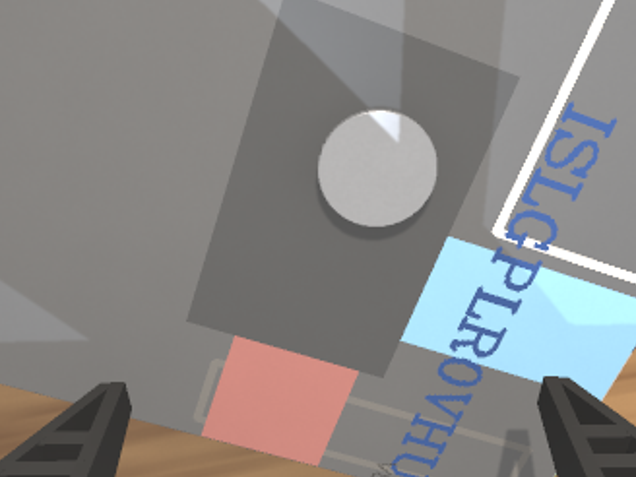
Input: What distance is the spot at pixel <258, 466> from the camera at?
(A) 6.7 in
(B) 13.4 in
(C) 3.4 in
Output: (A)
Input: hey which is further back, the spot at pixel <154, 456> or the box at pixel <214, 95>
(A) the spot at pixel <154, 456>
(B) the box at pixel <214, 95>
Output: (A)
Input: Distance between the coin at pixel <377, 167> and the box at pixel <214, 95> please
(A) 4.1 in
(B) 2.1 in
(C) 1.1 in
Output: (C)
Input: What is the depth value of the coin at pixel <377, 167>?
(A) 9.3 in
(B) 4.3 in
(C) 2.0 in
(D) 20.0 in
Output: (B)
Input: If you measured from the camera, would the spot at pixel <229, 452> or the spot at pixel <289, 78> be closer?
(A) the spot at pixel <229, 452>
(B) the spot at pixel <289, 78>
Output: (B)
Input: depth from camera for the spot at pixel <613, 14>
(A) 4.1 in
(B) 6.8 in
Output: (A)
